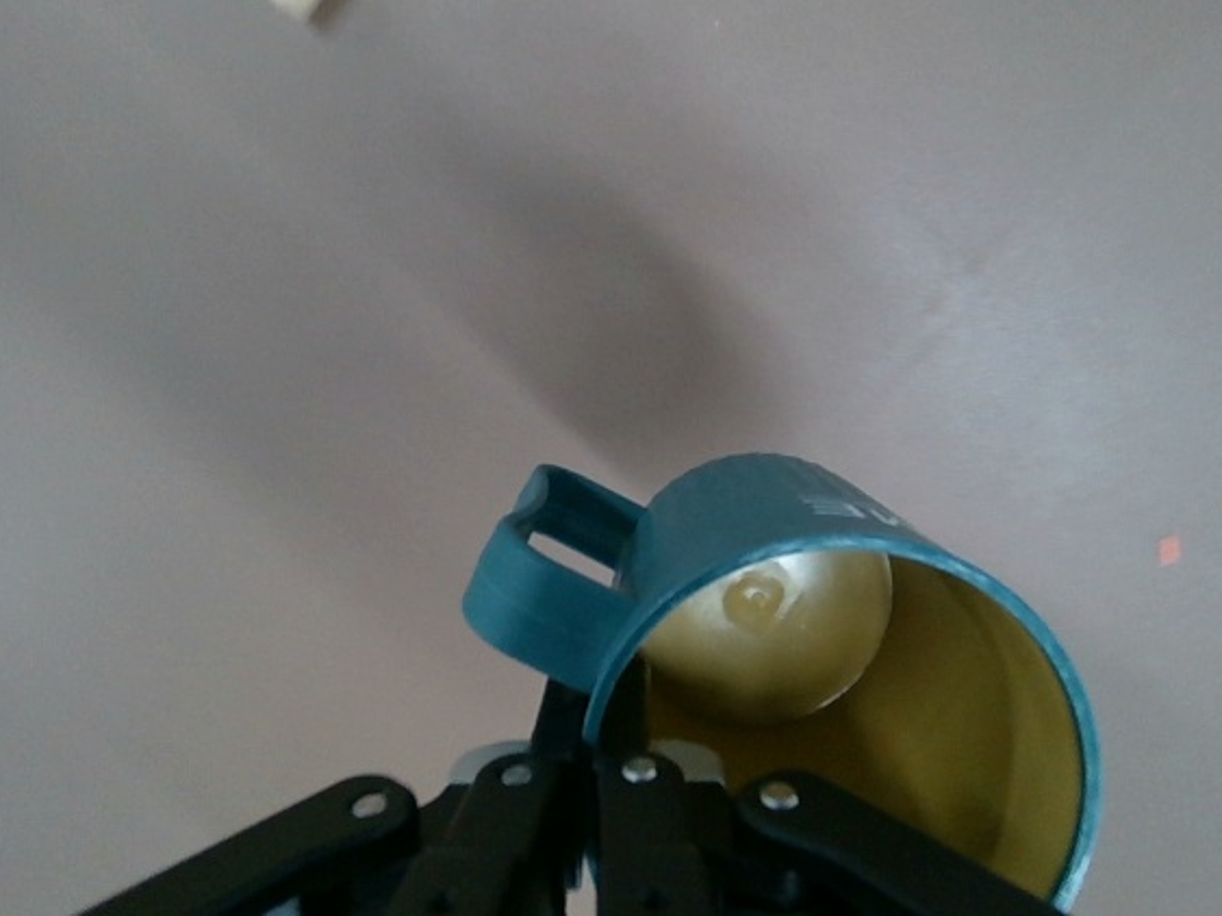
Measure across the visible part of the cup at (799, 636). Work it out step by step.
True span: about 10.7 cm
Edge pixels: (495, 531), (1098, 741)
Span in the image = sqrt((1098 - 495)^2 + (741 - 531)^2) = 639 px
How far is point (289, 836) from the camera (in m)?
0.10
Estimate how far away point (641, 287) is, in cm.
35.2
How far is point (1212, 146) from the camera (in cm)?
31.0
